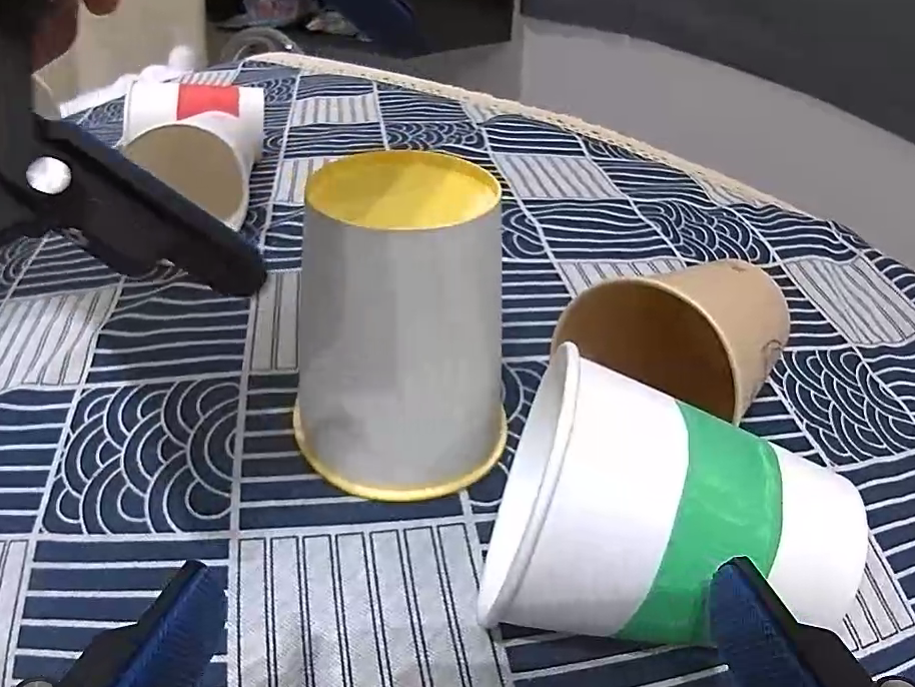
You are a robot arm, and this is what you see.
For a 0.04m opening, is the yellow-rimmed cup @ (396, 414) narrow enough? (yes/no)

no

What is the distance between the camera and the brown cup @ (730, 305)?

0.177m

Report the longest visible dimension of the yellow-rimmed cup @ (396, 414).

0.107m

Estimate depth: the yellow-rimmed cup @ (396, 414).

0.174m

